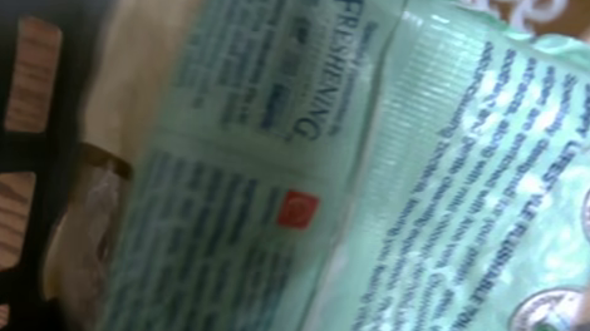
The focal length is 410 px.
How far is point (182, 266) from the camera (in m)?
0.060
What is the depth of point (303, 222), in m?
0.061
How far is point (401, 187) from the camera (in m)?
0.061
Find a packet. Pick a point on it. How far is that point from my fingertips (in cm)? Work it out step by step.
Where the fingertips would meet: at (245, 322), depth ≈ 9.5 cm
Packet: at (383, 169), depth ≈ 6.1 cm
Forward = object depth - fingertip depth = 6.1 - 9.5 = -3.4 cm
Right of the fingertips ≈ 2.1 cm
Down from the fingertips ≈ -3.5 cm
Distance = √(forward² + right² + down²) = √((-3.4)² + 2.1² + (-3.5)²) = 5.3 cm
